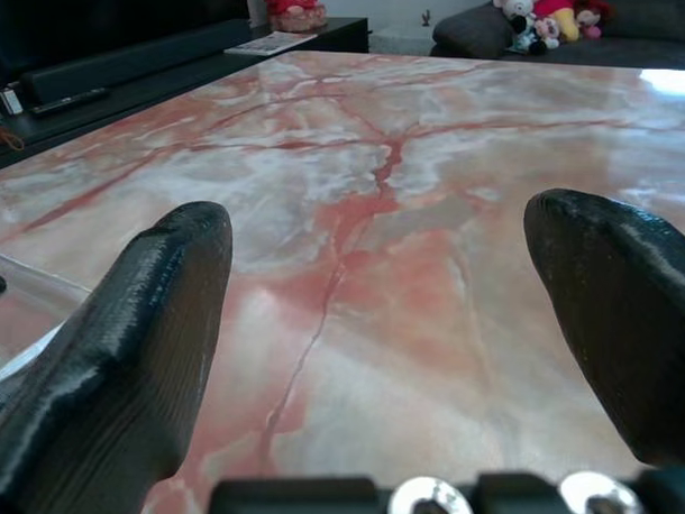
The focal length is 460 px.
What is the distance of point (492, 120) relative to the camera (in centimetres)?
43.3

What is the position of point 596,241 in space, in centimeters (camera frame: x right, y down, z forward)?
(4.2, -0.2, 7.6)

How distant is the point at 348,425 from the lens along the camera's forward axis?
0.181 m

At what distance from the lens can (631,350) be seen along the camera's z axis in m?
0.070

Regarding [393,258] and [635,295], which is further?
[393,258]

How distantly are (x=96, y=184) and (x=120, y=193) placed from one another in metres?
0.041

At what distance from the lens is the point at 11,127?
0.842m

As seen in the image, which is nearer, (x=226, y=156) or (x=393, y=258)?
(x=393, y=258)

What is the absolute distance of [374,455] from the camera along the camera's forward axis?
0.170 m

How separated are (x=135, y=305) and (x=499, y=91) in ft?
1.687

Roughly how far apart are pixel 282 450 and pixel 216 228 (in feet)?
0.393

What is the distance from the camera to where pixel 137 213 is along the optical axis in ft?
1.173

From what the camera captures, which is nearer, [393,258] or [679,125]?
[393,258]

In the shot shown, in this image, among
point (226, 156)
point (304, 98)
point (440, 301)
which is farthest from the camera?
point (304, 98)

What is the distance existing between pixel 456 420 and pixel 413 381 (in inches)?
0.98

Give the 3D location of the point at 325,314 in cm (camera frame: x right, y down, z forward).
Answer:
(-0.9, 3.0, 23.7)

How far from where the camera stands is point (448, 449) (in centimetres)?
16.8

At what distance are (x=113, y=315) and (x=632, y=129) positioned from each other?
44.1 cm

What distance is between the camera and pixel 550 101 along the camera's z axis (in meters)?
0.451

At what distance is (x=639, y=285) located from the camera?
6.7 cm

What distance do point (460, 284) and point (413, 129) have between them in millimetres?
233

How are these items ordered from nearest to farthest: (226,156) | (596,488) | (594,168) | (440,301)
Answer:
(596,488)
(440,301)
(594,168)
(226,156)

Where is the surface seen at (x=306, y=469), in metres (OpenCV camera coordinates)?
(-0.014, 0.078, 0.167)
